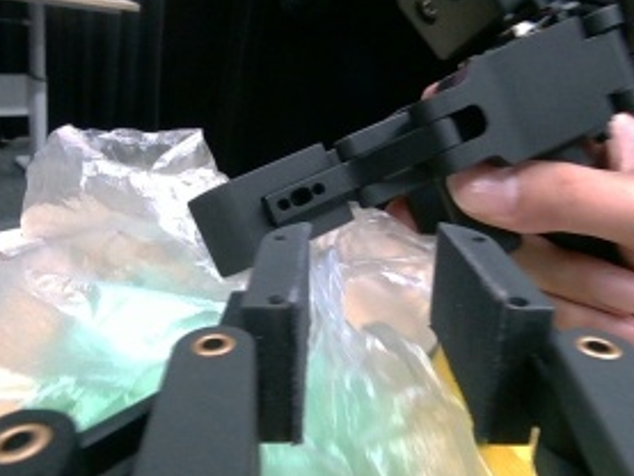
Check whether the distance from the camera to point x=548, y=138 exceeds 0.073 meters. Yep
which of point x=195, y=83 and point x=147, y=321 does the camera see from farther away Point x=195, y=83
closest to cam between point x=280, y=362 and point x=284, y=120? Point x=280, y=362
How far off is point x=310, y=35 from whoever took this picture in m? 1.54 meters
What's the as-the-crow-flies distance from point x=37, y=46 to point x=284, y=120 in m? 0.95 meters
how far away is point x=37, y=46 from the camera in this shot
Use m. 1.80 meters
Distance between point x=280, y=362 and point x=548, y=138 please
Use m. 0.09 meters
